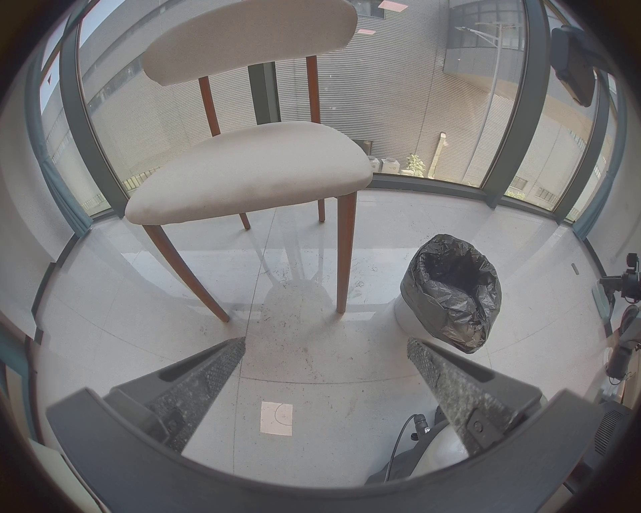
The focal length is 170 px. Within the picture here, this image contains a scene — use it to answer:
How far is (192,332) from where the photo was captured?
1.545ft

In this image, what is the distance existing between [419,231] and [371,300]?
0.442 m

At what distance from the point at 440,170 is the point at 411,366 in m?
1.178

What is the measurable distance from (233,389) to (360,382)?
0.349 meters

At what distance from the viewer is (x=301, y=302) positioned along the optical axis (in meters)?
0.546

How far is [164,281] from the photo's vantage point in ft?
1.934

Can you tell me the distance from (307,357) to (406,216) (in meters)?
0.764

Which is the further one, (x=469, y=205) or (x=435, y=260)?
(x=469, y=205)

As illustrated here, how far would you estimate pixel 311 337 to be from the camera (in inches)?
18.72

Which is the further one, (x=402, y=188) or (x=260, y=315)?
(x=402, y=188)

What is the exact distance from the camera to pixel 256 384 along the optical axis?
0.392 m

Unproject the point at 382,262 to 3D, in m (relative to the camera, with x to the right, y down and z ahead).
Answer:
(0.237, 0.024, 0.636)

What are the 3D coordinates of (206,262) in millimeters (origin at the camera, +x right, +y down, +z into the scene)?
(-478, 26, 649)

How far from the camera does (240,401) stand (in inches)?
14.18

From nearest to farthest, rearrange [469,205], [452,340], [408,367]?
[452,340]
[408,367]
[469,205]

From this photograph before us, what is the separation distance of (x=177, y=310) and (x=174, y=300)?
0.051 m

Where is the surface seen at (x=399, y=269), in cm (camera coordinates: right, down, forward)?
(29.8, 4.8, 61.5)

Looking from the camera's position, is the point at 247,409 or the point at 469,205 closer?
the point at 247,409

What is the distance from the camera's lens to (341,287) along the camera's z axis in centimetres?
41.7

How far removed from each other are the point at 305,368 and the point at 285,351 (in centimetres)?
7.4

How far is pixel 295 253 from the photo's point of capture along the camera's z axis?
2.211 feet

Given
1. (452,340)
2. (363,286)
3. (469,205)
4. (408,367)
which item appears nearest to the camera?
(452,340)

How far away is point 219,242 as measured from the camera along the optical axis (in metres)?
0.722
